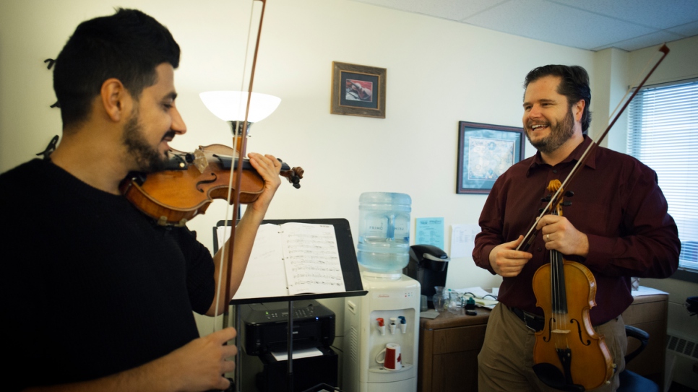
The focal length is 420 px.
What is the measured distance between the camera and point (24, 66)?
6.71ft

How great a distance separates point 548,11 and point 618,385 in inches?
89.7

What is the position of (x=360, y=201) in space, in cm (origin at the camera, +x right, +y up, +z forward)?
(8, -4, 275)

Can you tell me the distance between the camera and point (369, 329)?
7.45ft

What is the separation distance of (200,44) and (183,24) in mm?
128

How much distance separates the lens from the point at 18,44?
2031mm

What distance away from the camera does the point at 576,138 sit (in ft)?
5.49

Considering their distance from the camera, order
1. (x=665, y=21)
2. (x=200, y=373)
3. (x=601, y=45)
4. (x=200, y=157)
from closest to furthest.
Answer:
1. (x=200, y=373)
2. (x=200, y=157)
3. (x=665, y=21)
4. (x=601, y=45)

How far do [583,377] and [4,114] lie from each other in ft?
8.74

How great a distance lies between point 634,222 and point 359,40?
189 cm

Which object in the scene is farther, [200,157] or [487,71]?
[487,71]

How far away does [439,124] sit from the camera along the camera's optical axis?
3.01 metres

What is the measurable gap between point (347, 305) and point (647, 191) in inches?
64.2

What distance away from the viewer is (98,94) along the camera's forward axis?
33.3 inches

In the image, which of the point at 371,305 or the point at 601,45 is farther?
the point at 601,45

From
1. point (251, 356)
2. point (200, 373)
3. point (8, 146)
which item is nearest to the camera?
point (200, 373)

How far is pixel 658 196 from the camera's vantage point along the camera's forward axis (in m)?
1.50

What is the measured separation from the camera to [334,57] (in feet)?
8.71

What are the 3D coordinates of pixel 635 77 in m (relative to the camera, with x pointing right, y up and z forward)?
(2.41, 0.99, 3.55)

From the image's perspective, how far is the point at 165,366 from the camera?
0.82 m

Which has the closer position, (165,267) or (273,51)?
(165,267)

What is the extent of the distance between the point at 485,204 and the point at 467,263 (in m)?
1.27

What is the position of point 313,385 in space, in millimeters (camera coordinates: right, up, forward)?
(-176, -949, 2119)
